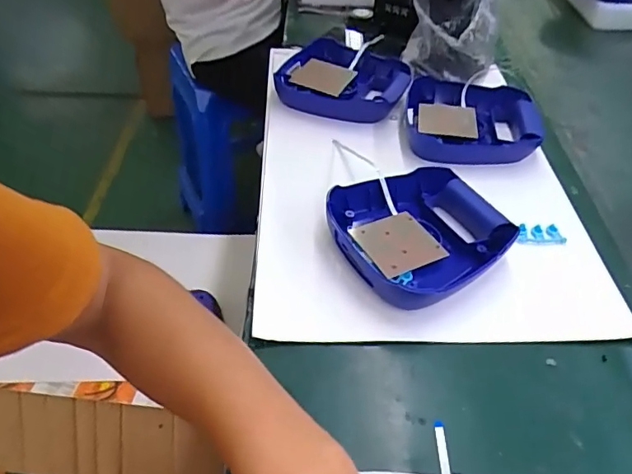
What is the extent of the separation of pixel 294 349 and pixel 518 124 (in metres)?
0.506

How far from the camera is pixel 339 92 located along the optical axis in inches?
30.09

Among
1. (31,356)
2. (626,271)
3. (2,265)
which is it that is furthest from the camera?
(31,356)

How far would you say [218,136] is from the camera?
1291 mm

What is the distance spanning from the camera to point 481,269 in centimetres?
51.1

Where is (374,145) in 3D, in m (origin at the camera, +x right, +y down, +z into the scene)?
(0.084, -0.130, 0.738)

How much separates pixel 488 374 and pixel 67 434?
0.754 meters

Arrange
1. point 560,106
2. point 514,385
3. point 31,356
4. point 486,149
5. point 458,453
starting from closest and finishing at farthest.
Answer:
point 458,453 < point 514,385 < point 486,149 < point 31,356 < point 560,106

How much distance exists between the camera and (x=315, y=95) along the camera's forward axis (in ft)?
2.468

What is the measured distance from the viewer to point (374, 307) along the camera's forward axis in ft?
1.670

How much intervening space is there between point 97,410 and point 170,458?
14.7cm

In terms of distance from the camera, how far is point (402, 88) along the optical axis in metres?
0.792

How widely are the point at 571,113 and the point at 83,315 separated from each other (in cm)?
97.0

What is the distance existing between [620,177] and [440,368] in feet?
1.620

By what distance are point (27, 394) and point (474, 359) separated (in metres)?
0.763

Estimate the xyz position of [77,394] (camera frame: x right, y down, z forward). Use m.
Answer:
(-0.398, 0.264, 0.866)

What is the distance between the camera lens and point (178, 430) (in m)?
0.851

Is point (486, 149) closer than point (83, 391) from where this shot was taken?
Yes

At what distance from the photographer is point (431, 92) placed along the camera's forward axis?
0.757 metres

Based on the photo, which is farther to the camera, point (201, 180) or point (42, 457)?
point (201, 180)

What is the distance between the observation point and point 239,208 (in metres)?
1.410

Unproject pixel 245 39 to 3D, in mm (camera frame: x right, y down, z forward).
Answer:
(-142, -399, 1064)

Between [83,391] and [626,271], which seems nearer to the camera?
[626,271]
